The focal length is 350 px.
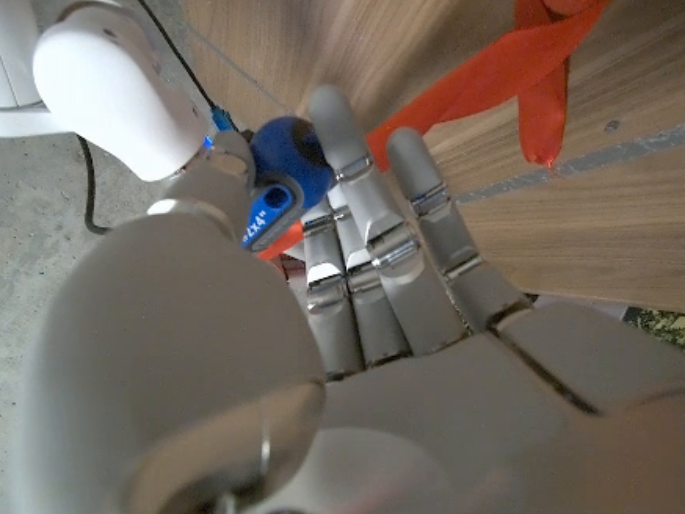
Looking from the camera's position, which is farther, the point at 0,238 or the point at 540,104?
the point at 0,238

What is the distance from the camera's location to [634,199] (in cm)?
33.5

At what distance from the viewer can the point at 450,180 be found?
494 millimetres

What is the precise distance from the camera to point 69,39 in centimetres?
20.4

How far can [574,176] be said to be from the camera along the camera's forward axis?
0.35 metres

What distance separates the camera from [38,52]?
8.10 inches

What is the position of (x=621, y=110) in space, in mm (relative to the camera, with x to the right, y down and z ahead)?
(214, -103, 273)

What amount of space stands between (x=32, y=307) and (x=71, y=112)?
2.250 ft

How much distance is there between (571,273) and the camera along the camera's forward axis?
1.679 feet

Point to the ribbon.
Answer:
[535, 66]

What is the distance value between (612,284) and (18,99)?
63.6cm

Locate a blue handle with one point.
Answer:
[278, 177]

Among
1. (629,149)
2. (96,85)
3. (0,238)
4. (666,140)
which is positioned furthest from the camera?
(0,238)

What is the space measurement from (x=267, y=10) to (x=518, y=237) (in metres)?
0.43

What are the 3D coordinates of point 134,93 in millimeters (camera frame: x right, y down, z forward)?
(-136, -98, 230)

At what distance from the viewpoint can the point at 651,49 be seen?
0.23 metres

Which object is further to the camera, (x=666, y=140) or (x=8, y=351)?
(x=8, y=351)

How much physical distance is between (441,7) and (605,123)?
6.26 inches

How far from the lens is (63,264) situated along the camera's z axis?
716 mm
